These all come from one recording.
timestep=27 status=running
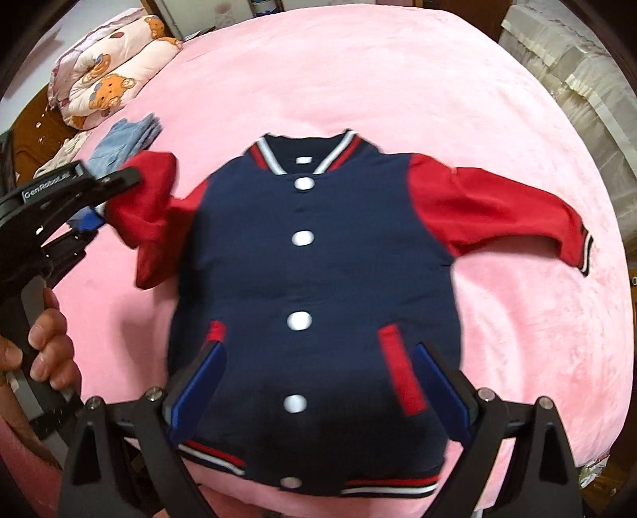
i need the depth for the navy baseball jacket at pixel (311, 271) 23 centimeters
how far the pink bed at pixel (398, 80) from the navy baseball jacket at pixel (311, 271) 39 centimeters
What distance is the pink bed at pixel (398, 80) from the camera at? 32 centimeters
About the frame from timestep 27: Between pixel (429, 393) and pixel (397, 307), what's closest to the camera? pixel (429, 393)
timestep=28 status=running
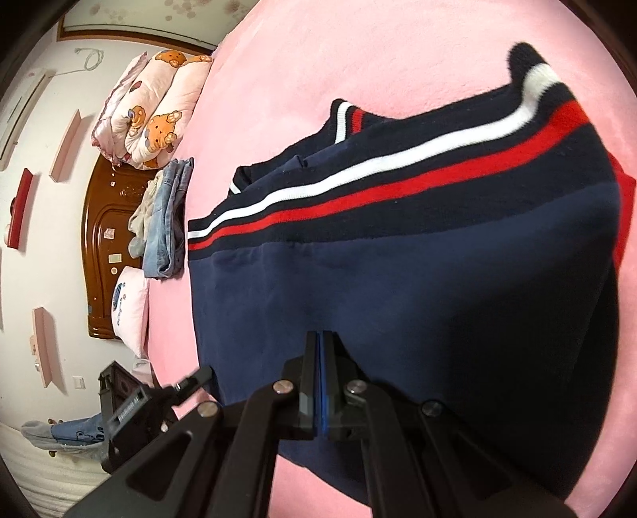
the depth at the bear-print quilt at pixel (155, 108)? 78 centimeters
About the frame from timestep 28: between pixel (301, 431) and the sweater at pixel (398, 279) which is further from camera the sweater at pixel (398, 279)
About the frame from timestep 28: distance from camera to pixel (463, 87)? 7 centimeters
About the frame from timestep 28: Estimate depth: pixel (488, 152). 6 centimeters
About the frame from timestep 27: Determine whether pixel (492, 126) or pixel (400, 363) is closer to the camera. pixel (400, 363)
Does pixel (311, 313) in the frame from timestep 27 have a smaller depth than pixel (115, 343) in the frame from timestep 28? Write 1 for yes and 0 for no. 1
